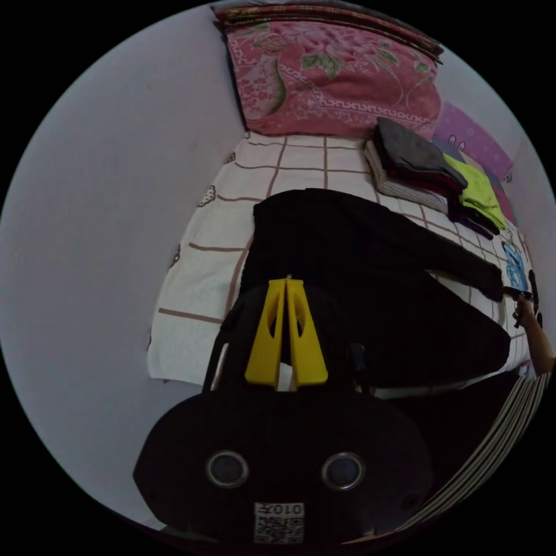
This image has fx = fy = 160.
Not the pixel distance, the real one: how far is pixel (303, 175) from pixel (189, 345)? Report lengths in inches. No need to be exact.
29 inches
Tell me how far into the scene pixel (282, 150) sits, measured from the camera. Report lengths in inches. No need to be exact.
25 inches
State how much farther from the camera pixel (220, 229) is than pixel (189, 345). Report lengths in inches. No need to be exact.
4 inches
